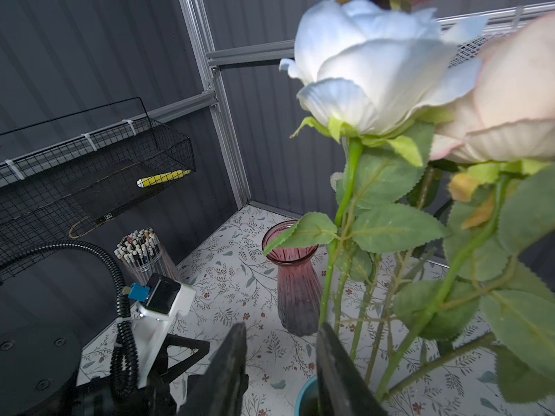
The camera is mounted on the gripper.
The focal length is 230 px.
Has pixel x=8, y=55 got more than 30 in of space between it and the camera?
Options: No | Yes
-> No
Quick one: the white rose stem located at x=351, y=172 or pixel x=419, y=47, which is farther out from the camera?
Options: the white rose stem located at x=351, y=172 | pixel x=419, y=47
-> the white rose stem located at x=351, y=172
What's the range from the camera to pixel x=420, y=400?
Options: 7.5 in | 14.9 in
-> 14.9 in
